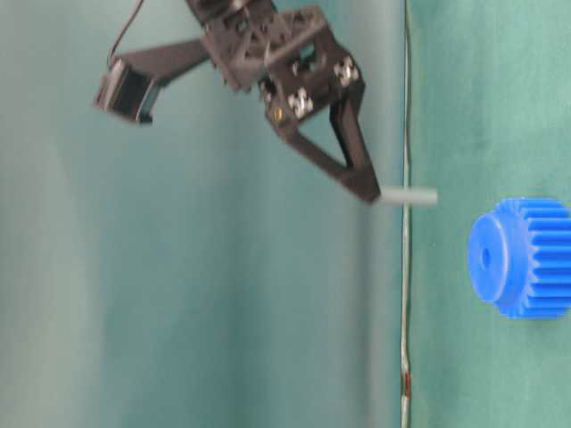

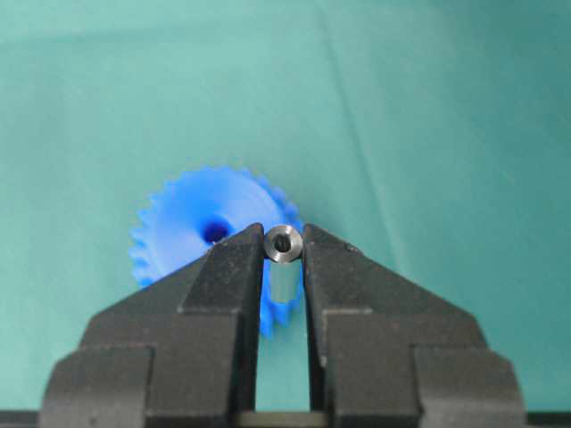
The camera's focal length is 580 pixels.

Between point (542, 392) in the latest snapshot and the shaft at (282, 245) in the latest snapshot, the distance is 0.183 m.
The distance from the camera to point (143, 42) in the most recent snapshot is 0.347 m.
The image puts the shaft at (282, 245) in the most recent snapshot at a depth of 0.147 m.
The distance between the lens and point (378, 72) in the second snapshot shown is 0.341 m.
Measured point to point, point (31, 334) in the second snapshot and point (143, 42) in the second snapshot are 0.180 m apart.
